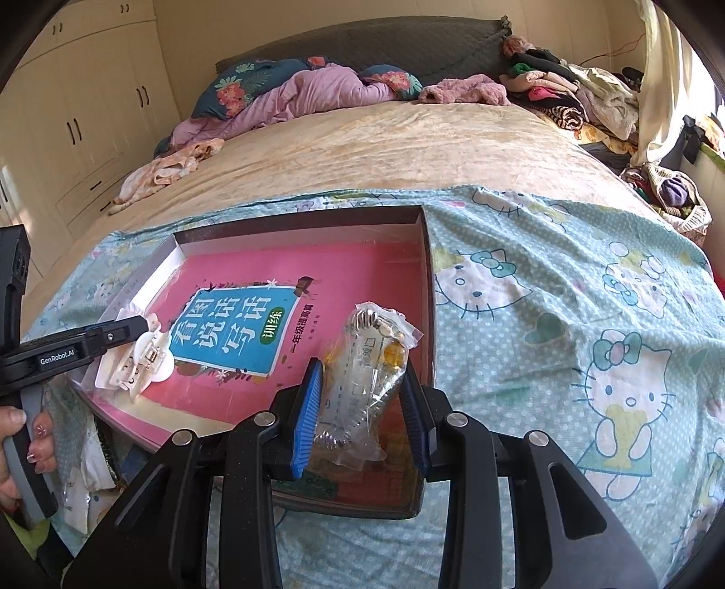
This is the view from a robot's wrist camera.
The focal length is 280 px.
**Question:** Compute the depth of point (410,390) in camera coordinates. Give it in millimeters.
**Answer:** From where the picture was taken, point (410,390) is about 96 millimeters away.

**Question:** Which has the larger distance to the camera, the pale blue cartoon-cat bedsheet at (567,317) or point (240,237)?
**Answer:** Of the pale blue cartoon-cat bedsheet at (567,317) and point (240,237), the more distant from the viewpoint is point (240,237).

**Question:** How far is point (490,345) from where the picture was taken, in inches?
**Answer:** Point (490,345) appears at a camera distance of 6.5 inches.

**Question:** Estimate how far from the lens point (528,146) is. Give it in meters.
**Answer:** The camera is separated from point (528,146) by 0.479 meters.

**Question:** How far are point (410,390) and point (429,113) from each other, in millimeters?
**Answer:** The actual distance between point (410,390) and point (429,113) is close to 982 millimeters.

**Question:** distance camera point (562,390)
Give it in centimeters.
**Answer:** Point (562,390) is at a depth of 12.4 centimeters.

